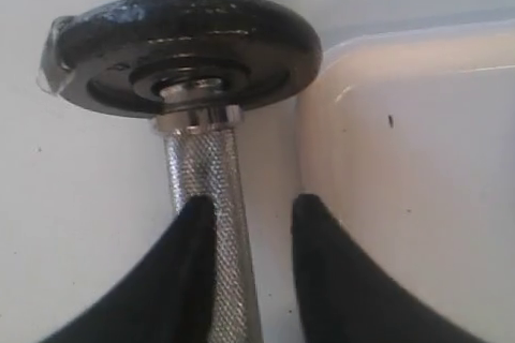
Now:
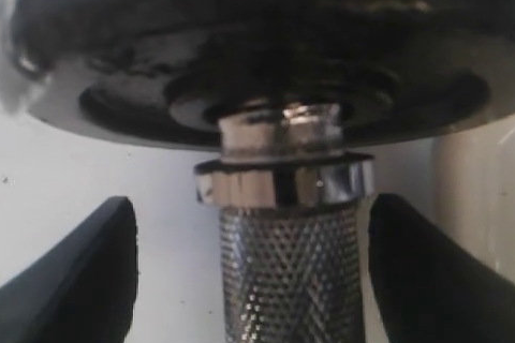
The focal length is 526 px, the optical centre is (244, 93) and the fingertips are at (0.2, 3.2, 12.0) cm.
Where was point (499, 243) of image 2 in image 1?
[342, 158]
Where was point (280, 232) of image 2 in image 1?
[192, 142]
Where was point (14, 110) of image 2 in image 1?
[56, 91]
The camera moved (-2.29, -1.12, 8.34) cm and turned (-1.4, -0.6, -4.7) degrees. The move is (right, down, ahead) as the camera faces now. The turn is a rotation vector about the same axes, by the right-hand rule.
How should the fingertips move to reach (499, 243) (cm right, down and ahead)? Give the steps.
Same point in image 1: (342, 158)
Lens distortion: small
With the camera's turn undone = (342, 158) rotated by (1.4, 0.6, 4.7) degrees = (342, 153)
Disparity in x = 342 − 499 = -157 px
Pixels from centre = 342 − 244 = 98 px
Depth = (focal length × move right − pixels from centre × move ahead) ÷ disparity = (526 × (-2.29) − 98 × 8.34) ÷ (-157) = (-1204.54 − 817.32) ÷ (-157) = -2021.86 ÷ (-157) = 12.9 cm
Right of the camera = (x − centre x) × depth ÷ focal length = (499 − 244) × 12.9 ÷ 526 = 6.3 cm
Down from the camera = (y − centre y) × depth ÷ focal length = (243 − 93) × 12.9 ÷ 526 = 3.7 cm
From the fingertips = (right, down, depth) − fingertips = (6.3, 3.7, 12.9) − (0.2, 3.2, 12.0) = (6.1, 0.5, 0.9) cm
Between the fingers? no
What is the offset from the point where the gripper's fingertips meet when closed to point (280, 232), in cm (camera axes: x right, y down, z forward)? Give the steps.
Same point in image 1: (192, 142)
Lens distortion: small
With the camera's turn undone = (192, 142) rotated by (1.4, 0.6, 4.7) degrees = (194, 125)
Disparity in y = 125 − 232 = -107 px
Pixels from centre = 125 − 93 = 32 px
Depth = (focal length × move down − pixels from centre × move ahead) ÷ disparity = (526 × (-1.12) − 32 × 8.34) ÷ (-107) = (-589.12 − 266.88) ÷ (-107) = -856 ÷ (-107) = 8.0 cm
Right of the camera = (x − centre x) × depth ÷ focal length = (280 − 244) × 8.0 ÷ 526 = 0.5 cm
Down from the camera = (y − centre y) × depth ÷ focal length = (232 − 93) × 8.0 ÷ 526 = 2.1 cm
From the fingertips = (right, down, depth) − fingertips = (0.5, 2.1, 8.0) − (0.2, 3.2, 12.0) = (0.3, -1.1, -4.0) cm
Between the fingers? no
